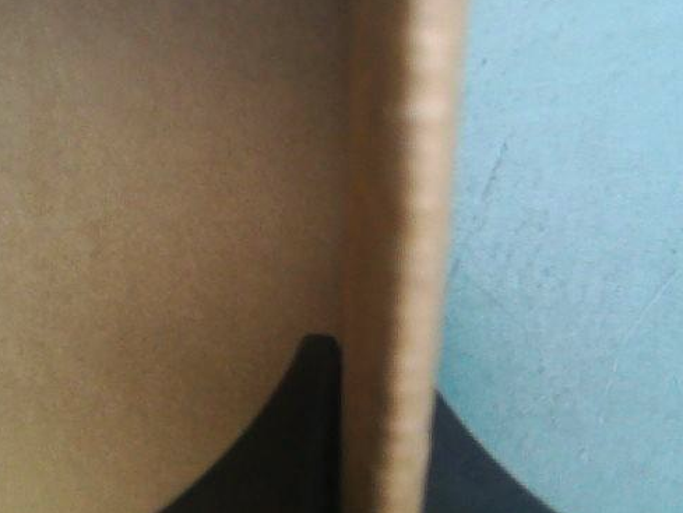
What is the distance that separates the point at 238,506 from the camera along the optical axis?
7.2 centimetres

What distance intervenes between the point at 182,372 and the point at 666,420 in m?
0.21

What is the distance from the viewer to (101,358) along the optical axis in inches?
6.85

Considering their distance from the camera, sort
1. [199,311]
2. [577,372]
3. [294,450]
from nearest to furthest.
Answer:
[294,450], [199,311], [577,372]

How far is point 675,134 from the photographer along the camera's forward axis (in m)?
0.29

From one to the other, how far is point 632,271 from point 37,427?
0.756 feet

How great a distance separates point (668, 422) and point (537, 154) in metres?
0.12

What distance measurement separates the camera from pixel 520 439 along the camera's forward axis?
291 mm

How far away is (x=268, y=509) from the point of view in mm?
72

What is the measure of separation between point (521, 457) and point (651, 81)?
0.554 ft

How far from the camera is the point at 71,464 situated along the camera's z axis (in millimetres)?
182

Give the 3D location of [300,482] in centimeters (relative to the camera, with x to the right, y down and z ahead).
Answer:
(-0.4, 2.5, 7.8)

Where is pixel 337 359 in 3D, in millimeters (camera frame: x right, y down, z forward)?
(-1, 16, 107)

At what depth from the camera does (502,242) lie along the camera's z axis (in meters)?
0.30

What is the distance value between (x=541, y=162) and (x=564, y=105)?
0.03m

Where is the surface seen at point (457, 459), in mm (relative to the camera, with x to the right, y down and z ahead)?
(14, 24, 84)

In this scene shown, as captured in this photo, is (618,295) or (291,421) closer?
(291,421)

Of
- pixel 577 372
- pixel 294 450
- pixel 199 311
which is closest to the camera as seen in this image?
pixel 294 450

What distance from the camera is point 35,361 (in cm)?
17.5

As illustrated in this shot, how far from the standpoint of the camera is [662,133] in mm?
293

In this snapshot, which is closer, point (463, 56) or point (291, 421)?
point (291, 421)

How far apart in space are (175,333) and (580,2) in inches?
9.25

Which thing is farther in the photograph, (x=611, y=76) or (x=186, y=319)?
(x=611, y=76)
